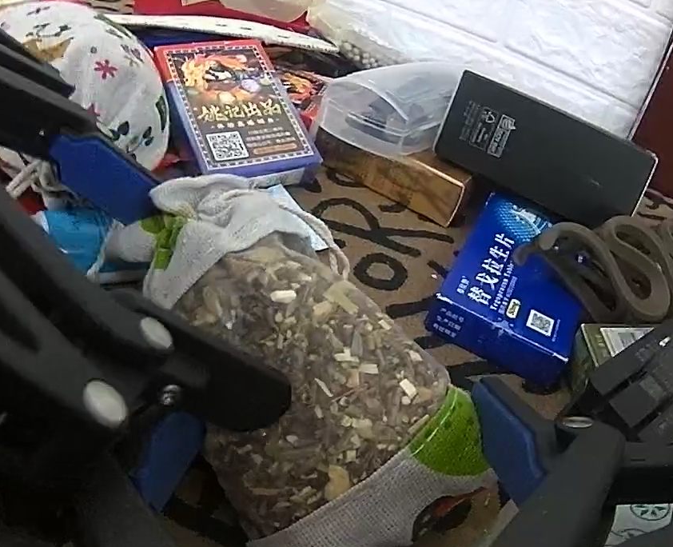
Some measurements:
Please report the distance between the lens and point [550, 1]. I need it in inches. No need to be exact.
It's 15 inches away.
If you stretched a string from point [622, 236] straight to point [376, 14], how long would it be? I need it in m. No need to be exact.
~0.31 meters
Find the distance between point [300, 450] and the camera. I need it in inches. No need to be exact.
It's about 5 inches away.
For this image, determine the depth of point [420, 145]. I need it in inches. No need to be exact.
Around 10 inches.
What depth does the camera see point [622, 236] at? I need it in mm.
It's roughly 210 millimeters from the lens.
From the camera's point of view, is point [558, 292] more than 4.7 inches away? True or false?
true
